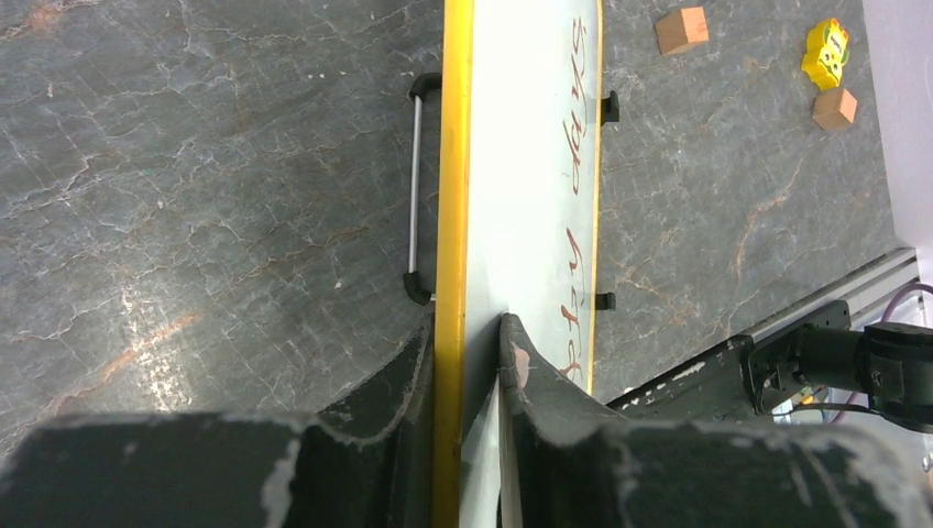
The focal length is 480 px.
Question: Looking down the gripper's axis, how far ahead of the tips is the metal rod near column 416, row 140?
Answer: 19.2cm

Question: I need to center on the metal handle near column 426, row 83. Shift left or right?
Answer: left

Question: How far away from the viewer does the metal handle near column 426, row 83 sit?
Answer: 32.6cm

